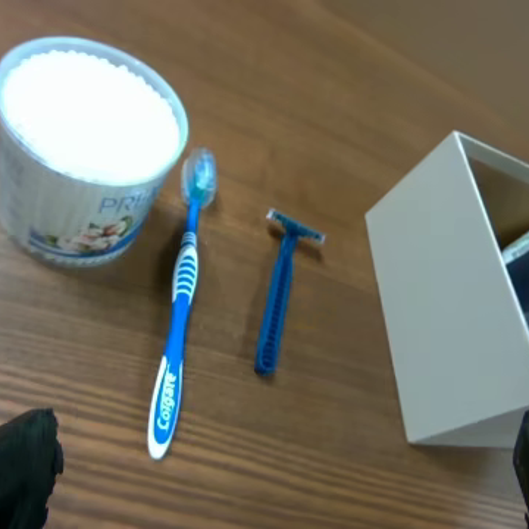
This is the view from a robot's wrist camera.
How far to go forward till I'm level with the blue-and-white toothbrush at pixel (199, 174)? Roughly is fine.

222 millimetres

Work out how far left or right the blue-and-white toothbrush at pixel (199, 174) is from the claw. Roughly is fine.

left 57 millimetres

